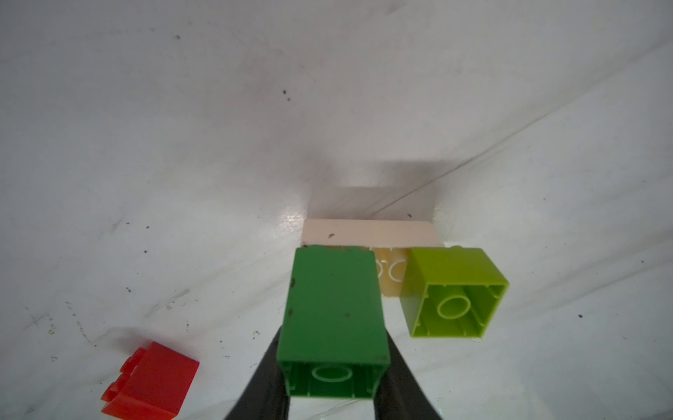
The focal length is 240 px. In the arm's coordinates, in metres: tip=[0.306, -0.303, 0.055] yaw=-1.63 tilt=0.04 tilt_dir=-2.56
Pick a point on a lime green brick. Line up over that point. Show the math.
Lime green brick: at (454, 286)
Spot straight below the gripper: (333, 338)
Gap right in the picture ≈ 0.046 m
Gap up in the picture ≈ 0.022 m
Picture right, in the arm's axes = (cos(yaw), sin(yaw)) = (cos(-1.63), sin(-1.63)) = (-0.059, -0.998)
Picture up, in the arm's axes = (-sin(yaw), cos(yaw)) = (0.998, -0.059)
Move = gap right * picture right + gap up * picture up = 0.046 * (-0.059, -0.998) + 0.022 * (0.998, -0.059) = (0.019, -0.047) m
Goal = tip + move = (0.306, -0.303) + (0.019, -0.047) = (0.325, -0.350) m
Length of the move = sqrt(0.019^2 + (-0.047)^2) = 0.051 m
Lined up already (within 0.02 m)? 0.051 >= 0.02, so no
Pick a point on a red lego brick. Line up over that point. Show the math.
Red lego brick: at (145, 394)
Spot straight below the gripper: (333, 338)
Gap right in the picture ≈ -0.121 m
Gap up in the picture ≈ -0.083 m
Picture right, in the arm's axes = (cos(yaw), sin(yaw)) = (cos(-1.63), sin(-1.63)) = (-0.059, -0.998)
Picture up, in the arm's axes = (-sin(yaw), cos(yaw)) = (0.998, -0.059)
Move = gap right * picture right + gap up * picture up = -0.121 * (-0.059, -0.998) + (-0.083) * (0.998, -0.059) = (-0.076, 0.126) m
Goal = tip + move = (0.306, -0.303) + (-0.076, 0.126) = (0.230, -0.177) m
Length of the move = sqrt((-0.076)^2 + 0.126^2) = 0.147 m
Lined up already (within 0.02 m)? 0.147 >= 0.02, so no
